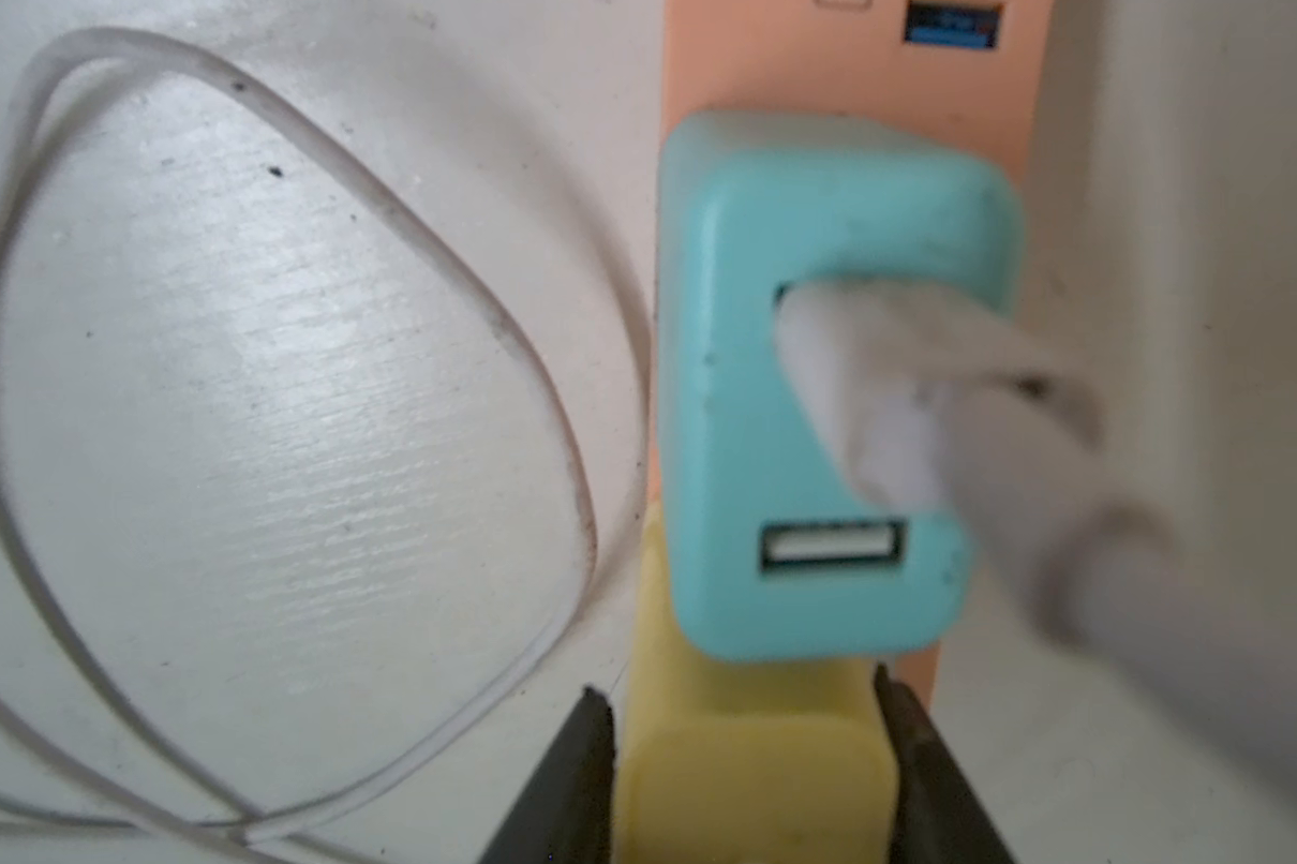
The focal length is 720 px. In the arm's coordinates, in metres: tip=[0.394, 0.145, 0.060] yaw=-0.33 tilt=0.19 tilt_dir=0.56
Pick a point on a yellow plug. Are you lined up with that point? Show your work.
Yellow plug: at (756, 797)
Going straight down, the gripper lands at: (737, 735)
Gap right in the picture ≈ 0.000 m
Gap up in the picture ≈ 0.014 m (measured parallel to the ground, though from here the point appears below the landing spot)
Picture right, in the arm's axes = (cos(yaw), sin(yaw)) = (cos(-0.33), sin(-0.33)) = (0.946, -0.324)
Picture up, in the arm's axes = (-sin(yaw), cos(yaw)) = (0.324, 0.946)
Move = gap right · picture right + gap up · picture up = 0.000 · (0.946, -0.324) + 0.014 · (0.324, 0.946) = (0.005, 0.013) m
Goal = tip + move = (0.394, 0.145) + (0.005, 0.013) = (0.399, 0.158) m
Length of the move = √(0.005² + 0.013²) = 0.014 m
Lined up (within 0.02 m)? 0.014 < 0.02, so yes
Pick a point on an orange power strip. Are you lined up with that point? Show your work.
Orange power strip: at (738, 28)
Going straight down, the gripper lands at: (737, 735)
Gap right in the picture ≈ 0.002 m
Gap up in the picture ≈ 0.082 m
Picture right, in the arm's axes = (cos(yaw), sin(yaw)) = (cos(-0.33), sin(-0.33)) = (0.946, -0.324)
Picture up, in the arm's axes = (-sin(yaw), cos(yaw)) = (0.324, 0.946)
Move = gap right · picture right + gap up · picture up = 0.002 · (0.946, -0.324) + 0.082 · (0.324, 0.946) = (0.028, 0.077) m
Goal = tip + move = (0.394, 0.145) + (0.028, 0.077) = (0.422, 0.222) m
Length of the move = √(0.028² + 0.077²) = 0.082 m
Lined up (within 0.02 m)? 0.082 ≥ 0.02, so no
